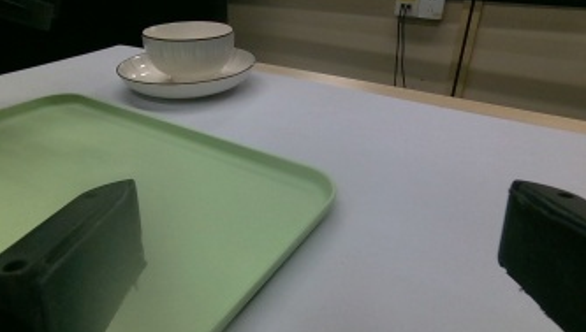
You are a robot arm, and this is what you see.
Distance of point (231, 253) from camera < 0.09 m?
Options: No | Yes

No

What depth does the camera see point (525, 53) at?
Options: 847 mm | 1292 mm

1292 mm

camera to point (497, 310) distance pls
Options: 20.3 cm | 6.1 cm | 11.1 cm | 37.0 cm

20.3 cm

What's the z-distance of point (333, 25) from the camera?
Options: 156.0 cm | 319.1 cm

156.0 cm

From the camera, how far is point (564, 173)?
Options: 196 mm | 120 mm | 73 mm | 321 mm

321 mm

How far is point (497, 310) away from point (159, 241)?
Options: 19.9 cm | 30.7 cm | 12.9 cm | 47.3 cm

19.9 cm

